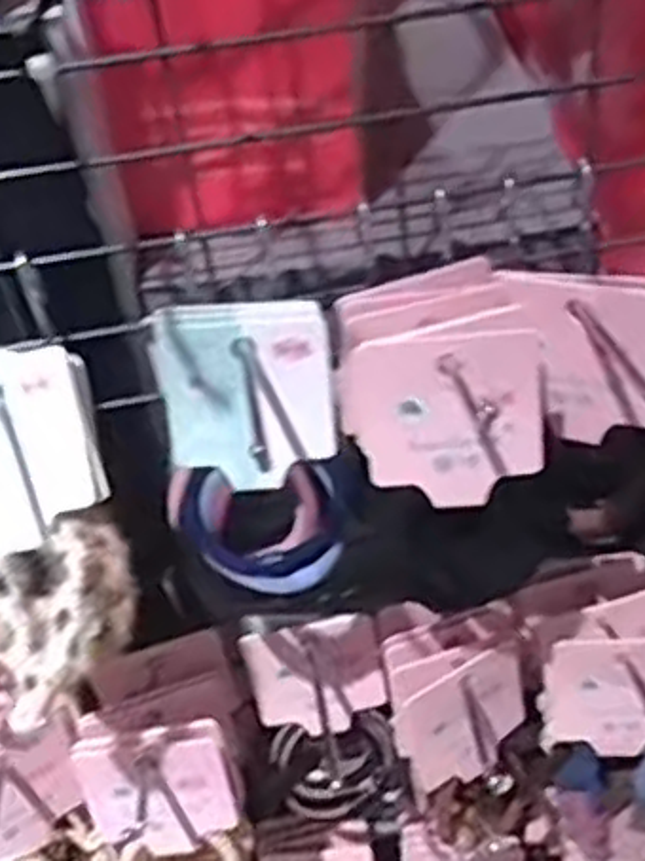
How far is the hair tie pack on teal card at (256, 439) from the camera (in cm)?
35.9
